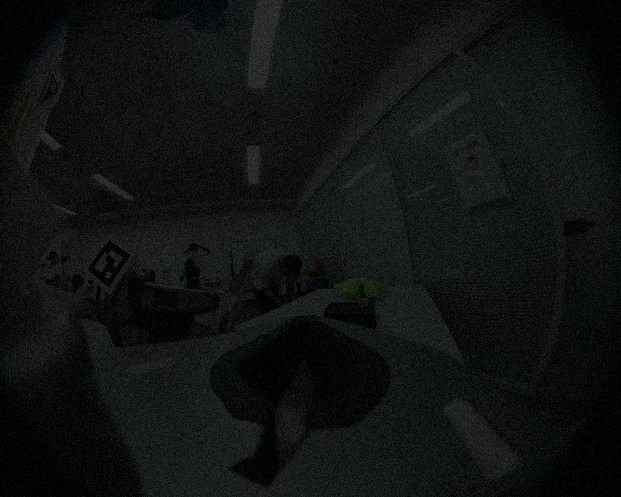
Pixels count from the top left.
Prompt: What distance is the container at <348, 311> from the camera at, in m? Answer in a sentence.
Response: The container at <348, 311> lies at roughly 0.64 m from the camera.

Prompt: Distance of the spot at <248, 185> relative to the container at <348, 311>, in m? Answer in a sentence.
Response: Taking depth into account, the container at <348, 311> and the spot at <248, 185> are 4.17 m apart.

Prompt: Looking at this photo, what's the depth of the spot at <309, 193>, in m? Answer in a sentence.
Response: Along the camera's viewing axis, the spot at <309, 193> is 3.06 m out.

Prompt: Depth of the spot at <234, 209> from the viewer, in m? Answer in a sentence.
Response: From the lens, the spot at <234, 209> is about 3.88 m away.

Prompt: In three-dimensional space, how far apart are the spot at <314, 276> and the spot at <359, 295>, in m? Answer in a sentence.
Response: A string stretched from the spot at <314, 276> to the spot at <359, 295> would measure 1.93 m.

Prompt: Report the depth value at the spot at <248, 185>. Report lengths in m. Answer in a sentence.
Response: The distance from the camera to the spot at <248, 185> is 3.75 m.

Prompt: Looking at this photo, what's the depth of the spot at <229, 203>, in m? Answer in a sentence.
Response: Looking through the camera, the spot at <229, 203> is about 3.45 m away.

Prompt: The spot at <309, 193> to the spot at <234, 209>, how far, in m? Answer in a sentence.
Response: Taking depth into account, the spot at <309, 193> and the spot at <234, 209> are 2.29 m apart.

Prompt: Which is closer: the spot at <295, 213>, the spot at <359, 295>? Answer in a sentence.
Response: For the spot at <295, 213> versus the spot at <359, 295>, closer to the camera is the spot at <359, 295>.

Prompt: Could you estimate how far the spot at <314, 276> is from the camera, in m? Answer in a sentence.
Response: The distance from the camera to the spot at <314, 276> comes out to 2.60 m.

